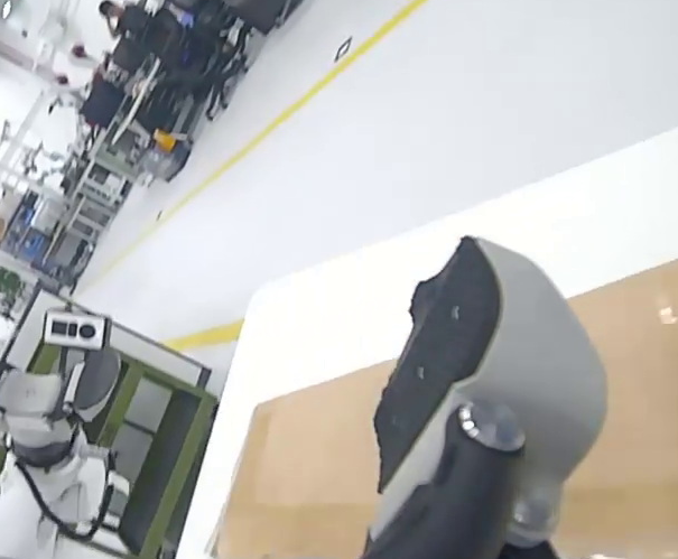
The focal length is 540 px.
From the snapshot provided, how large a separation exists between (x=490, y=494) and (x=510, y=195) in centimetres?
51.1

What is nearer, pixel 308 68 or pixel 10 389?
pixel 10 389

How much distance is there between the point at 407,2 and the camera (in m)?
2.497

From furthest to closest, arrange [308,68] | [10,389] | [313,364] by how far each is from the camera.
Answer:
[308,68] > [313,364] > [10,389]

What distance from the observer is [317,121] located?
272.4 centimetres

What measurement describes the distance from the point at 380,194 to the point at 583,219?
155.1 centimetres

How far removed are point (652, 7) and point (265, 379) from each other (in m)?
1.317

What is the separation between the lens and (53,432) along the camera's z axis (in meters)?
0.423

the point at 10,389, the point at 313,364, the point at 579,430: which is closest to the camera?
the point at 579,430

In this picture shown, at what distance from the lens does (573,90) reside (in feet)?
4.918

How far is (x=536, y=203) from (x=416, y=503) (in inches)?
19.20

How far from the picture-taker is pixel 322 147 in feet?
8.465

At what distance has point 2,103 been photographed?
16.509 feet

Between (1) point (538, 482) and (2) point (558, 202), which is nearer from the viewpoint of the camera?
(1) point (538, 482)

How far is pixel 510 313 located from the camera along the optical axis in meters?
0.089

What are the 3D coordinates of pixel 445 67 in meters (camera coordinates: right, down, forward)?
(0.370, -0.752, 2.042)

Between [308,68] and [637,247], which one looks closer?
[637,247]

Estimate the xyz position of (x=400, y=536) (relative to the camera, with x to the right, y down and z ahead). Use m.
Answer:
(0.007, 0.032, 0.073)

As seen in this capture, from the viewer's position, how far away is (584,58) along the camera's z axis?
4.975 feet

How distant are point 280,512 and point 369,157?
1941 mm

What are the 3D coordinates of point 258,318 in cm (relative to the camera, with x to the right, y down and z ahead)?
(-12.6, 6.4, 83.2)

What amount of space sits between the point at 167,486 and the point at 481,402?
6.652ft

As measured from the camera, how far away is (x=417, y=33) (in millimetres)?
2304
